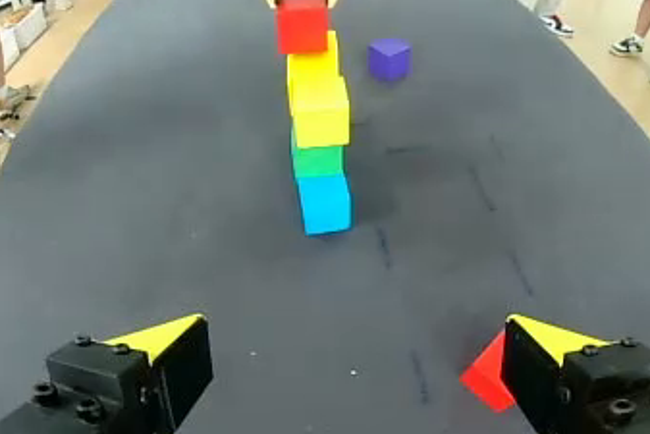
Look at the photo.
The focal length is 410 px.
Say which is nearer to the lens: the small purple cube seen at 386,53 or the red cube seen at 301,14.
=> The nearer one is the red cube.
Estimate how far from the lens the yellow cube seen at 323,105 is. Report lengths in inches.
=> It's roughly 8.6 inches from the lens.
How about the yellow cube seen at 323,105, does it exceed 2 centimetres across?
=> Yes
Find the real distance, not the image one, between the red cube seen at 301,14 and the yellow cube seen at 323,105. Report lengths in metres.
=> My estimate is 0.063 metres.
